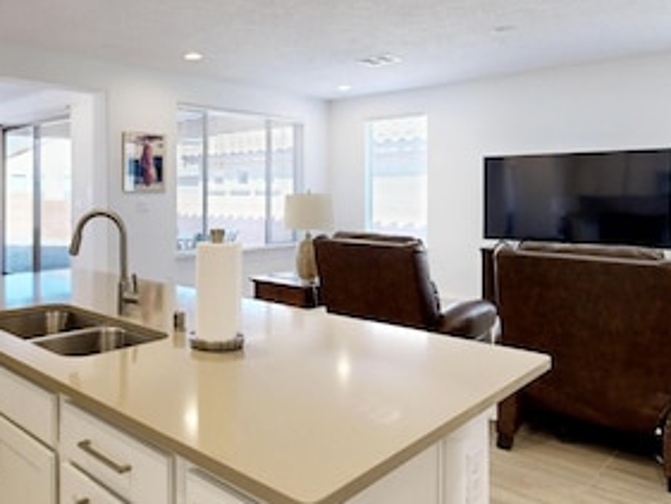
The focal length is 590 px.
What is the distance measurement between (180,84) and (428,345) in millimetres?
4895

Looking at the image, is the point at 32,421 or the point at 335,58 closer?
the point at 32,421

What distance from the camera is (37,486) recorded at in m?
1.41

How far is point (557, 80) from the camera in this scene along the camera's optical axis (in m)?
6.46

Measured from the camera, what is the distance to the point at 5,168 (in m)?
7.25

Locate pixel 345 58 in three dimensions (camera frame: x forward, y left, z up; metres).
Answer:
(5.48, -0.04, 1.78)

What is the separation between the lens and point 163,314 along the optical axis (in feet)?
6.57

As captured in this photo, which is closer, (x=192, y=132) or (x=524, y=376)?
(x=524, y=376)

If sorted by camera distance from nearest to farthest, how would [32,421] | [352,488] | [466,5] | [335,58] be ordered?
[352,488] → [32,421] → [466,5] → [335,58]

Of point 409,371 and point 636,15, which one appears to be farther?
point 636,15

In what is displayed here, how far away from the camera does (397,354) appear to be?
173cm

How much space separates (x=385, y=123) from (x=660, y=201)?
2937 mm

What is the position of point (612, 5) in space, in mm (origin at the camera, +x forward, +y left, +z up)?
(4310, -1707, 1623)

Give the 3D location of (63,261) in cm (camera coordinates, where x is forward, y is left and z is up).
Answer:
(688, 340, -14)

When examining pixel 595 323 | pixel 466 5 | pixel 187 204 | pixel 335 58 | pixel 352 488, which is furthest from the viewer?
pixel 187 204

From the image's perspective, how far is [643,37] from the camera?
528 centimetres

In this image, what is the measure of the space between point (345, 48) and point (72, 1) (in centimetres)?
244

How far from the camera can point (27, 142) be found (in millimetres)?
6939

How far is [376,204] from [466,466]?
21.0 feet

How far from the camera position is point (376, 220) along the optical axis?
7857 millimetres

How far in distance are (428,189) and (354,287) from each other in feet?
13.1

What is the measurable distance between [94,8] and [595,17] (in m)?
3.46

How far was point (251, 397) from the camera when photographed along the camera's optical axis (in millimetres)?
1283
